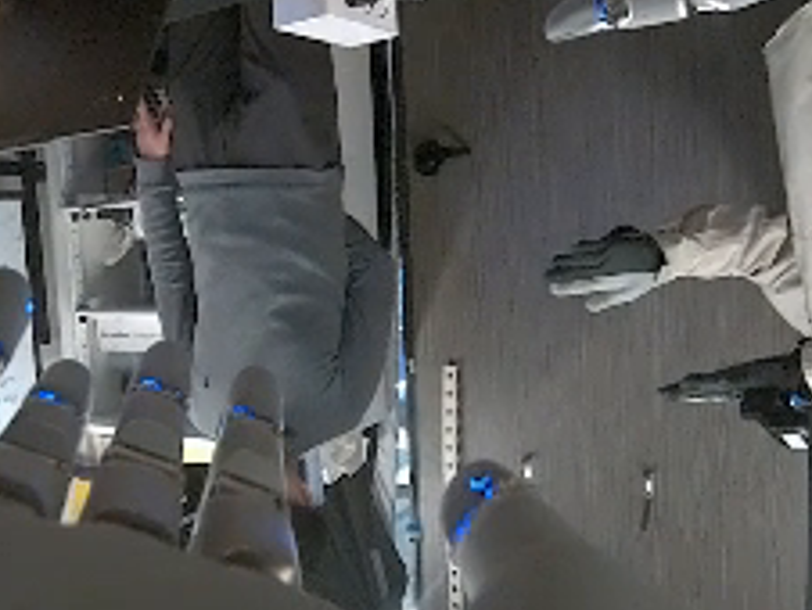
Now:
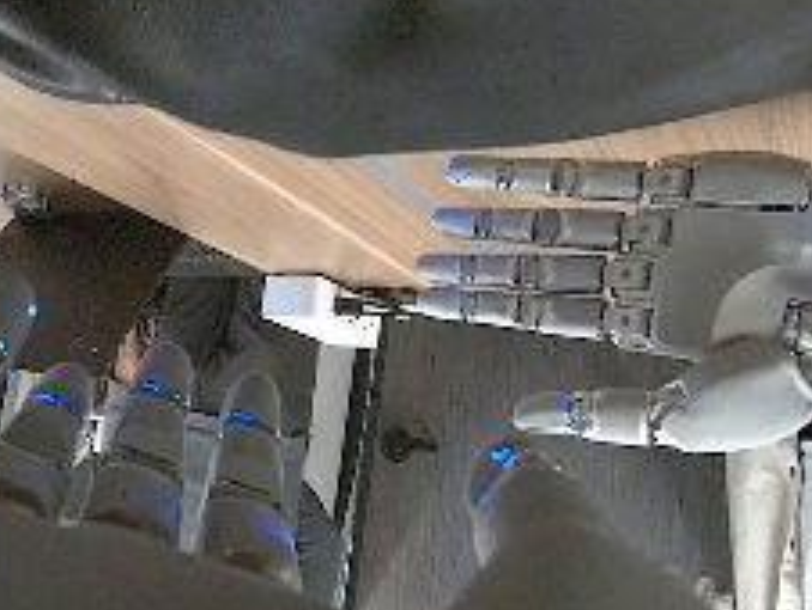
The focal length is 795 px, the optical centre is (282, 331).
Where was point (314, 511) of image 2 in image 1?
[359, 239]
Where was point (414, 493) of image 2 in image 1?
[452, 204]
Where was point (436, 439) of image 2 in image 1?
[468, 142]
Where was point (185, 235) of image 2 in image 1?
out of view
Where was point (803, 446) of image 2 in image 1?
out of view
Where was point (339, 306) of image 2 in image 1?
out of view
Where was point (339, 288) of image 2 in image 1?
out of view
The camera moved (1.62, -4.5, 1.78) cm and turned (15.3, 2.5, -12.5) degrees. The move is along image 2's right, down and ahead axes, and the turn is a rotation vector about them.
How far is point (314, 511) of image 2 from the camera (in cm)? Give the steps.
In image 1: (359, 239)
Lens distortion: small, but non-square pixels can throw off triangulation
Depth ≈ 159.6 cm
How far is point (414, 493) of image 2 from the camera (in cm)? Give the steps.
In image 1: (452, 204)
Lens distortion: small, but non-square pixels can throw off triangulation
Depth ≈ 180.7 cm
